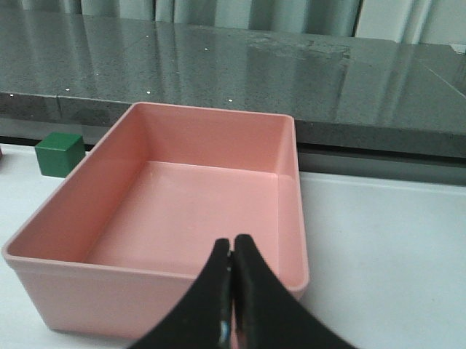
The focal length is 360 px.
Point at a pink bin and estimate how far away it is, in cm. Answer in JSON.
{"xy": [87, 286], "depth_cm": 28.5}
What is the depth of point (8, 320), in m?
0.334
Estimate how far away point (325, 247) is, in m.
0.436
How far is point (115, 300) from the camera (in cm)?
29.2
